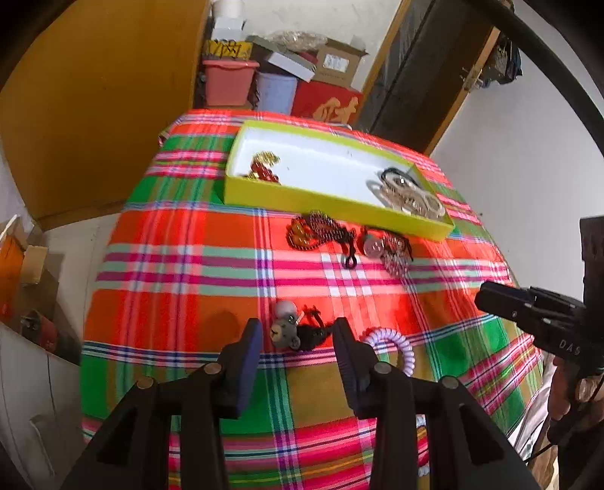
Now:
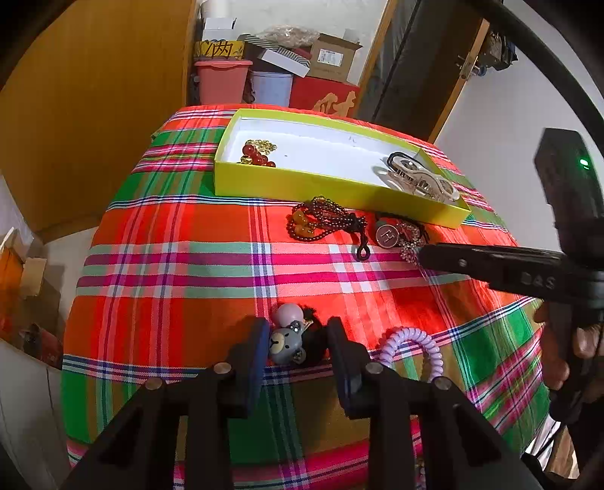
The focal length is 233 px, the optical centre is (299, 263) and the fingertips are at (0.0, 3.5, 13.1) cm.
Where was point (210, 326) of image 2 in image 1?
[220, 319]
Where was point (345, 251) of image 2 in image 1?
[335, 259]
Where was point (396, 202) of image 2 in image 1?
[384, 217]
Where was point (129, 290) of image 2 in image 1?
[148, 285]
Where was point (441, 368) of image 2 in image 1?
[413, 364]
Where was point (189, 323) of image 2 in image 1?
[202, 315]
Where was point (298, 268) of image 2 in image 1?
[294, 273]
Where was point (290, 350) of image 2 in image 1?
[287, 338]
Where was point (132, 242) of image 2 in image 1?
[150, 242]
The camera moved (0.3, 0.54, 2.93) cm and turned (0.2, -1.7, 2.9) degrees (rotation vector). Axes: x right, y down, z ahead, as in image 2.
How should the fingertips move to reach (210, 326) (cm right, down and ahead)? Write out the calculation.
In image 1: (220, 319)
Lens distortion: too large to triangulate
Depth by eye ~ 12.1 cm
Right of the camera ~ -5.0 cm
Down from the camera ~ 3.6 cm
From the fingertips = (right, down, depth) - fingertips = (-5.0, 3.6, 12.1) - (0.0, 3.5, 13.1) = (-5.0, 0.1, -1.0) cm
Between the fingers? no
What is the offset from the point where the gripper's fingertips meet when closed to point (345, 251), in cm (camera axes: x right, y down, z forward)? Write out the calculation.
In image 1: (335, 259)
Lens distortion: small
Without the rotation = (335, 259) rotated by (-0.2, 1.7, -2.9) degrees = (342, 258)
Parallax in y = 258 - 251 = 7 px, too small to triangulate
Depth by eye ~ 17.7 cm
Right of the camera = (x - centre x) * depth / focal length = (345 - 299) * 17.7 / 233 = 3.5 cm
Down from the camera = (y - centre y) * depth / focal length = (251 - 263) * 17.7 / 233 = -0.9 cm
From the fingertips = (right, down, depth) - fingertips = (3.5, -0.9, 17.7) - (0.0, 3.5, 13.1) = (3.5, -4.4, 4.6) cm
Between the fingers? no
